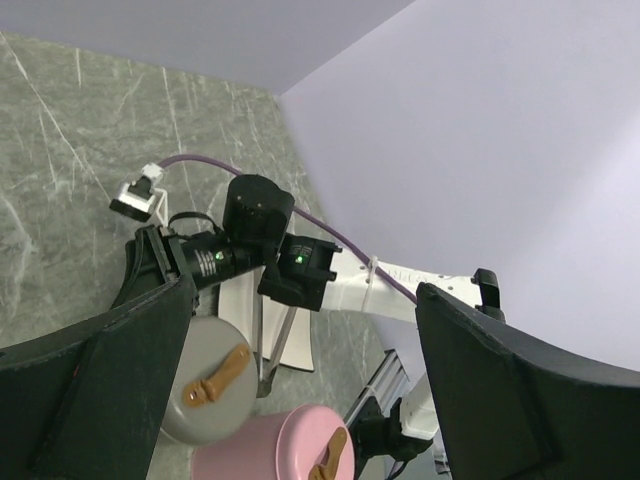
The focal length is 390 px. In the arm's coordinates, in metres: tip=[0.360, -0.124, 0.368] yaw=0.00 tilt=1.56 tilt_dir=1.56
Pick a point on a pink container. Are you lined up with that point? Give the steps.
Pink container: at (281, 445)
Where the gripper would land if lowered straight down: left of the picture
Error right in the picture ≈ 0.219 m
Error up in the picture ≈ 0.006 m
Picture right, in the arm's axes = (cos(yaw), sin(yaw)) = (cos(0.00), sin(0.00)) = (1.000, 0.000)
Picture up, in the arm's axes = (-sin(yaw), cos(yaw)) = (0.000, 1.000)
Move = error right × picture right + error up × picture up = 0.219 × (1.000, 0.000) + 0.006 × (0.000, 1.000) = (0.219, 0.006) m
Target = tip + move = (0.360, -0.124) + (0.219, 0.006) = (0.579, -0.118) m
Length of the move = √(0.219² + 0.006²) = 0.219 m
Lined up (within 0.02 m)? 0.219 ≥ 0.02, so no
